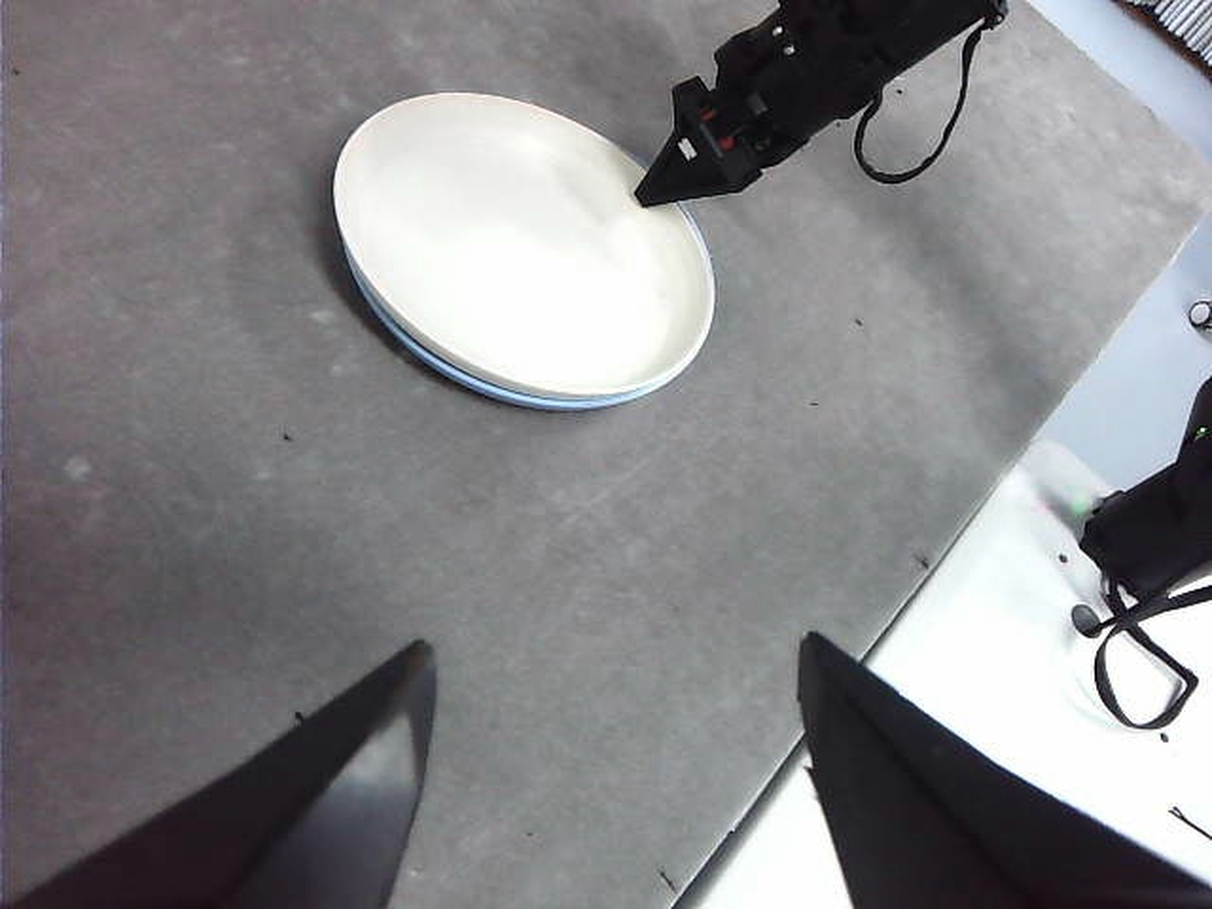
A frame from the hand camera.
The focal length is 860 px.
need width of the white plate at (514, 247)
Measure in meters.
0.205
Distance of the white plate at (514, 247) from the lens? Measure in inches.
18.7
